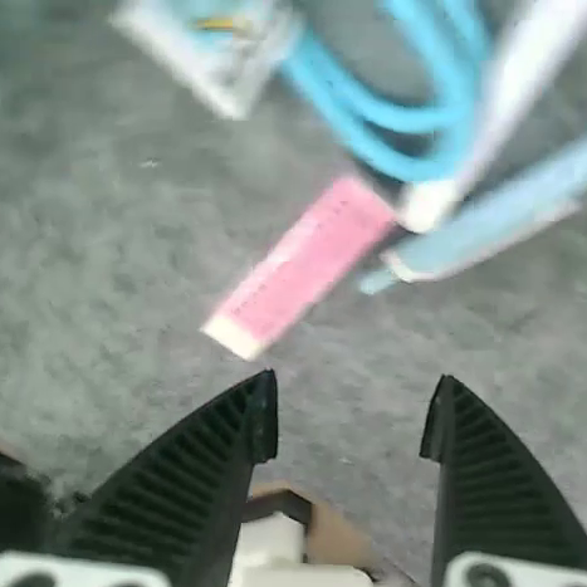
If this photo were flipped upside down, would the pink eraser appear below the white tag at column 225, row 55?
no
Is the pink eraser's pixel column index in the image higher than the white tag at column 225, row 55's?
yes
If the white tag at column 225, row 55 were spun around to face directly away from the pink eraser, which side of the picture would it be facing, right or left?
left
